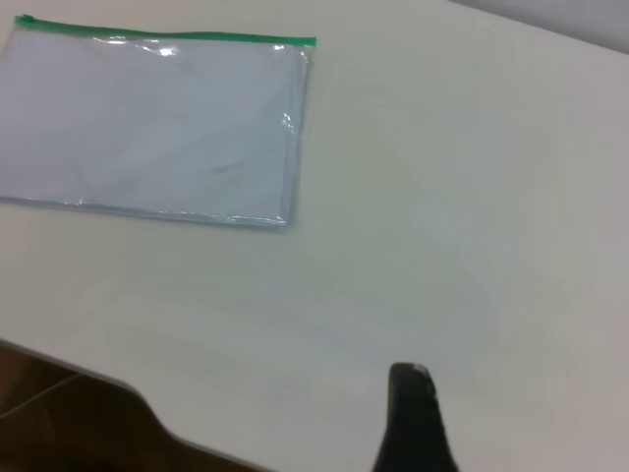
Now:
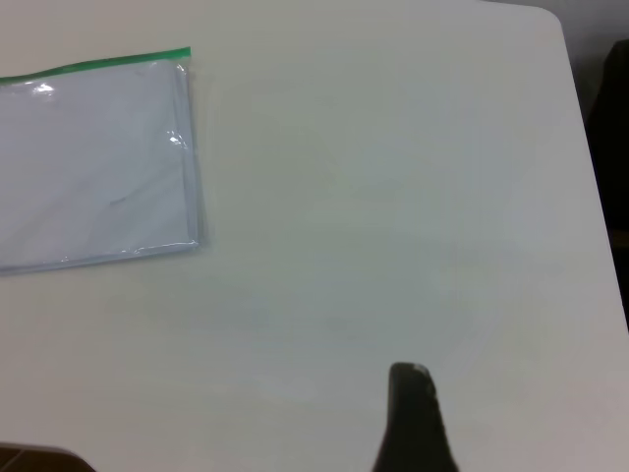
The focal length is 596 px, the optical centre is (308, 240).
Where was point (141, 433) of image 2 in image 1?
[201, 384]
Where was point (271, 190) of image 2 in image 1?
[366, 189]
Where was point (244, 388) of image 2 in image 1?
[303, 368]
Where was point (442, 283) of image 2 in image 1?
[514, 316]
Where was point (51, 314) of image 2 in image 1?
[144, 257]
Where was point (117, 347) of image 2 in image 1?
[196, 301]
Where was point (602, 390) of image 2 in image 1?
out of view
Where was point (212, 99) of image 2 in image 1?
[328, 92]
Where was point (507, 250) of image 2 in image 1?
[586, 299]
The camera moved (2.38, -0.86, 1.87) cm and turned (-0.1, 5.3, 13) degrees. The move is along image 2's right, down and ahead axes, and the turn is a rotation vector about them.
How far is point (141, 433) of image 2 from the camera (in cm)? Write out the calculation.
In image 1: (201, 384)
Lens distortion: small
Corrected for the turn = (201, 384) rotated by (0.1, -5.3, -13) degrees = (180, 413)
Disparity in x = 180 - 141 = 39 px
Pixels from centre = 180 - 308 = -128 px
Depth = (focal length * move right - pixels from centre * move ahead) / disparity = (596 * 2.38 - (-128) * 1.87) / 39 = (1418.48 - (-239.36)) / 39 = 1657.84 / 39 = 42.5 cm
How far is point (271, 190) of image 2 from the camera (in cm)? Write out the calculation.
In image 1: (366, 189)
Lens distortion: small
Corrected for the turn = (366, 189) rotated by (0.1, -5.3, -13) degrees = (298, 183)
Disparity in x = 298 - 271 = 27 px
Pixels from centre = 298 - 308 = -10 px
Depth = (focal length * move right - pixels from centre * move ahead) / disparity = (596 * 2.38 - (-10) * 1.87) / 27 = (1418.48 - (-18.7)) / 27 = 1437.18 / 27 = 53.2 cm
